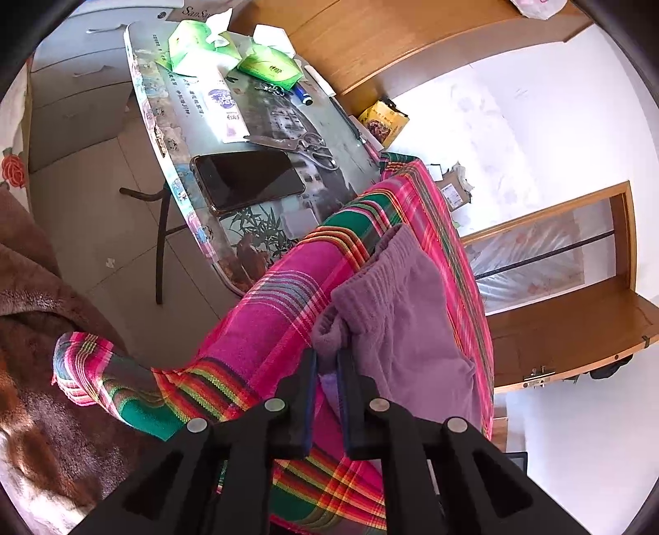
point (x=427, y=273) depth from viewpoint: 8 inches
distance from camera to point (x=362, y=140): 24 inches
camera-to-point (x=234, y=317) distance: 5 inches
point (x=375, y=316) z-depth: 5 inches
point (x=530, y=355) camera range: 42 inches
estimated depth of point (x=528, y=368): 38 inches
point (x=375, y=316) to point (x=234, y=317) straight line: 3 inches
